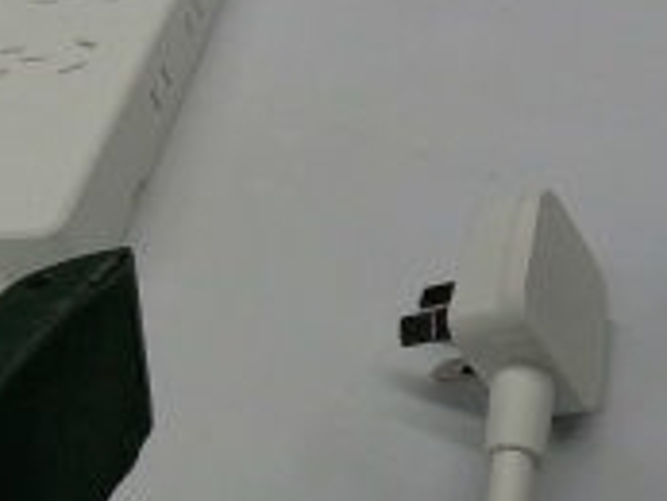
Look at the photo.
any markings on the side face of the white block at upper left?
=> Yes, it has pairs of short dark slots along that side.
Checking: how far is the power strip located at 1,75 from the white plug located at 530,290 in cm? Answer in JSON.
=> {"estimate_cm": 17.6}
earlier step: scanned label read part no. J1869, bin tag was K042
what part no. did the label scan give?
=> J1869
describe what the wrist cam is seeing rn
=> A white three-prong plug with a thick white cord rests on a pale, plain surface at the right. A white block with outlet slots is partly in view at the upper left. A dark green gripper finger pokes in at the lower left.
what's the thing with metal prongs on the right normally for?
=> It plugs into a wall or power strip outlet to feed electricity to a device.
Find the distance between the spot at 426,248 and the camera. Give it in cm. Answer in JSON.
=> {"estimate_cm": 20.6}
What's the depth to the white plug located at 530,290 in cm? Answer in JSON.
=> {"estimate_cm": 14.5}
